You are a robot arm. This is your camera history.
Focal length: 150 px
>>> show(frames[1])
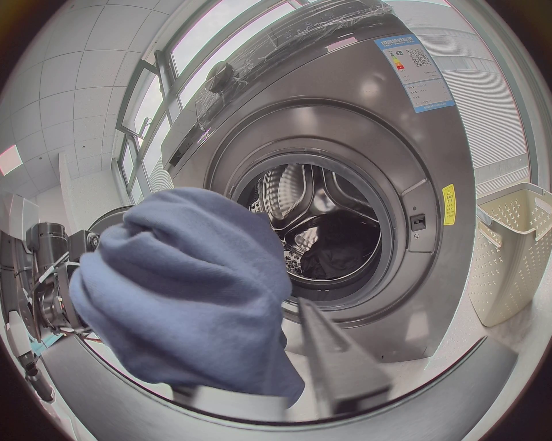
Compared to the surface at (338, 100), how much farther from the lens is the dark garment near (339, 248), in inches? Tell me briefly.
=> 8.5 in behind.
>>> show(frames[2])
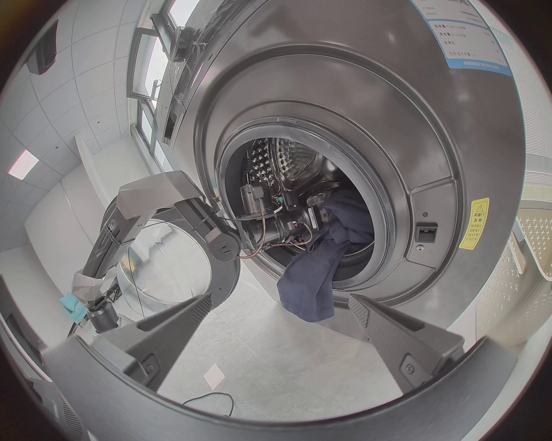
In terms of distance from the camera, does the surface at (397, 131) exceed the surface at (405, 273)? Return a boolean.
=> False
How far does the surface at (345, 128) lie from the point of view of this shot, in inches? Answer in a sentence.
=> It's about 4.2 in away.
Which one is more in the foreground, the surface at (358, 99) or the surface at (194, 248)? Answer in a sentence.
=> The surface at (358, 99) is nearer.
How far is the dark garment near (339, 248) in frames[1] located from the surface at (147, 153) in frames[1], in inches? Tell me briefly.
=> Around 106.7 in.
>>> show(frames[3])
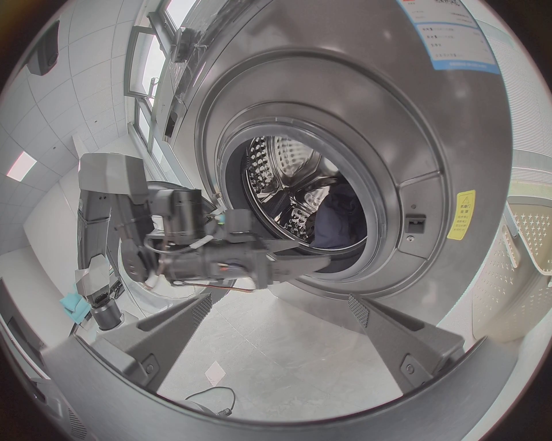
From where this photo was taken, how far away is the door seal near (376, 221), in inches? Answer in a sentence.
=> Its depth is about 5.9 in.
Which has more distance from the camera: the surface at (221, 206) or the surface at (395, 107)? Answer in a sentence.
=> The surface at (221, 206) is further.
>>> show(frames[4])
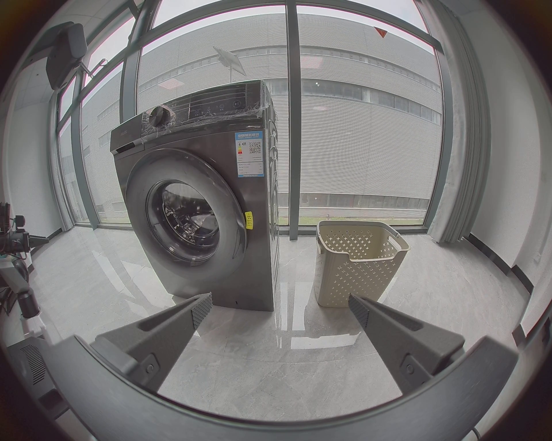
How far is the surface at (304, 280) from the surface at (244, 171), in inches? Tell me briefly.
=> ~26.8 in
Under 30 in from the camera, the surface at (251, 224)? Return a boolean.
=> True
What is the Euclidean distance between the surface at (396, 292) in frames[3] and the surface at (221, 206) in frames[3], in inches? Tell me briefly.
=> Looks like 16.2 in.
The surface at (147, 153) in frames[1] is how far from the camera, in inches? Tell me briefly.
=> Depth: 66.8 in.
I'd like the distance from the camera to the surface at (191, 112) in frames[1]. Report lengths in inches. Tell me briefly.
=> Close to 9.4 in.
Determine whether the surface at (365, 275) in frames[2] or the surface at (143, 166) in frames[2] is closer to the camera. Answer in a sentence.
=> The surface at (365, 275) in frames[2] is nearer.
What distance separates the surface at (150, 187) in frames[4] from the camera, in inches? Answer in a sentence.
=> That's 15.6 in.
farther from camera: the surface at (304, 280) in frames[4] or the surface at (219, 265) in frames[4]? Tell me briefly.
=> The surface at (304, 280) in frames[4], by depth.
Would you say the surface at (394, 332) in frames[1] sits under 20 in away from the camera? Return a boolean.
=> True
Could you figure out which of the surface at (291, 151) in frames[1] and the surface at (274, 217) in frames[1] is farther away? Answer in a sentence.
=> The surface at (274, 217) in frames[1] is the more distant one.
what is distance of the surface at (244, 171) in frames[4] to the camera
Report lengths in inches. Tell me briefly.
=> About 13.9 in.
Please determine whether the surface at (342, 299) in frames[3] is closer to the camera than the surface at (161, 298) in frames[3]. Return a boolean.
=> True
